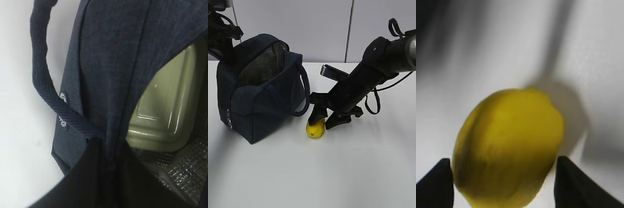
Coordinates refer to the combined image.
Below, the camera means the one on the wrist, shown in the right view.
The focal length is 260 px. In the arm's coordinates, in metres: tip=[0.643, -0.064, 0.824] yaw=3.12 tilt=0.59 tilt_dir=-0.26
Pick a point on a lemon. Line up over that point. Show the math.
Lemon: pixel (509, 149)
Where the gripper would land: (539, 146)
Gap right in the picture ≈ 0.008 m, after correcting for the viewing angle (in raw pixels, the point is left of the landing spot)
Gap up in the picture ≈ 0.017 m
Picture right, in the arm's axes = (cos(yaw), sin(yaw)) = (cos(3.12), sin(3.12)) = (-1.000, 0.022)
Picture up, in the arm's axes = (-sin(yaw), cos(yaw)) = (-0.022, -1.000)
Move = gap right * picture right + gap up * picture up = 0.008 * (-1.000, 0.022) + 0.017 * (-0.022, -1.000) = (-0.008, -0.017) m
New position = tip + move = (0.643, -0.064) + (-0.008, -0.017) = (0.635, -0.081) m
Distance to move = sqrt((-0.008)^2 + (-0.017)^2) = 0.019 m
Lined up before the move (within 0.02 m)? 0.019 < 0.02, so yes
